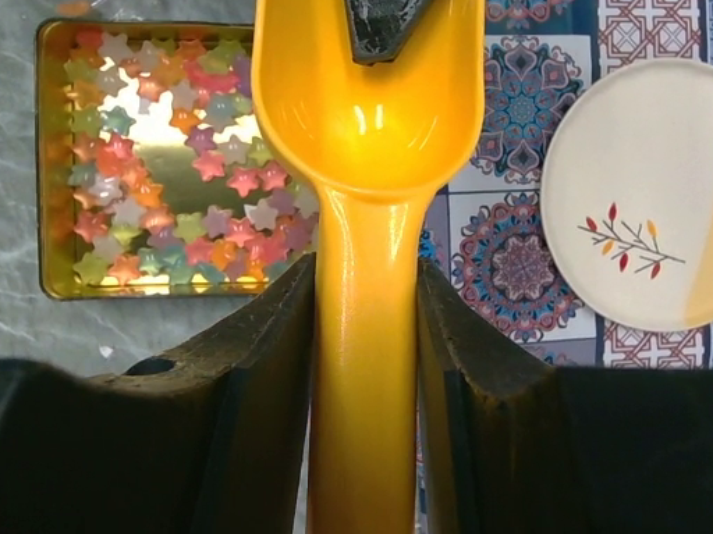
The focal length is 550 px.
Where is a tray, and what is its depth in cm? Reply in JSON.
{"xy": [166, 196], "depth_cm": 37.2}
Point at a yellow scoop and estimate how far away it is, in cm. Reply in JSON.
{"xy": [379, 134], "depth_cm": 15.6}
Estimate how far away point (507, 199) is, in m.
0.409
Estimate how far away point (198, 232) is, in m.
0.374
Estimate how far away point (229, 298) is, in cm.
38.7
